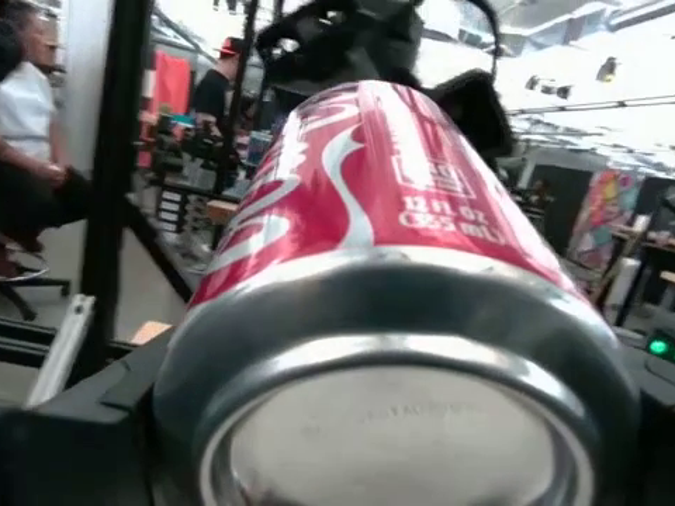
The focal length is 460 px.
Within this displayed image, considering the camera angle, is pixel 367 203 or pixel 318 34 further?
pixel 318 34

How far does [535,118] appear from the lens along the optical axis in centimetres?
467.5

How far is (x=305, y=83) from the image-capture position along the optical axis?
21.9cm

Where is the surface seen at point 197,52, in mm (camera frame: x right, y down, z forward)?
(-1043, -1492, 3336)

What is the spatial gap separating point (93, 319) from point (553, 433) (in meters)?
0.572

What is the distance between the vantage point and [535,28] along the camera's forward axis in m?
4.568

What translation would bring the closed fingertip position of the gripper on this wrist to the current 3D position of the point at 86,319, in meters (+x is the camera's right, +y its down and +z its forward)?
(-0.299, 0.059, 0.407)

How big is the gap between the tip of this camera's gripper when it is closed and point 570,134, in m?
5.140

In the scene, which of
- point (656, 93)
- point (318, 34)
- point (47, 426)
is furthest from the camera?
point (656, 93)

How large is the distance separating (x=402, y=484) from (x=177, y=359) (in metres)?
0.038

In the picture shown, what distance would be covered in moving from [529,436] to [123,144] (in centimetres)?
52.2

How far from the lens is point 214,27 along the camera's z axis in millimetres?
3332

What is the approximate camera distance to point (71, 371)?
521mm

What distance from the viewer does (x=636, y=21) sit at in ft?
13.708

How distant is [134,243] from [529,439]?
55.7 cm

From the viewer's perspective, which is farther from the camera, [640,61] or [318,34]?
[640,61]

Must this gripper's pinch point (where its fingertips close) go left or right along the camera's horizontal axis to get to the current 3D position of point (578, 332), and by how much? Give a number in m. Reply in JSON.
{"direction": "right", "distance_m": 0.024}

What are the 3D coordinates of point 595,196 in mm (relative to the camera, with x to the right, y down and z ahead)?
(2097, -463, 3779)

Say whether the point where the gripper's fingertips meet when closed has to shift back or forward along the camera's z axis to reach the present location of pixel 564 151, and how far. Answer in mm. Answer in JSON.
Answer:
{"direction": "forward", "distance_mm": 4262}

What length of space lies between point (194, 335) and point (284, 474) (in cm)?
2.6

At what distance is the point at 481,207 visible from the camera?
72mm

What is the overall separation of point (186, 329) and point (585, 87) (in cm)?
525.0

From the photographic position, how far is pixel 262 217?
0.244 ft

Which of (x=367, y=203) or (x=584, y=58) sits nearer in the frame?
(x=367, y=203)

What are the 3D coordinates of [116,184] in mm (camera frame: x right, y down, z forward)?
(-248, -76, 497)

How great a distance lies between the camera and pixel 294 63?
22.2 cm

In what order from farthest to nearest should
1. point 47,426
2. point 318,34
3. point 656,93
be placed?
point 656,93 → point 318,34 → point 47,426
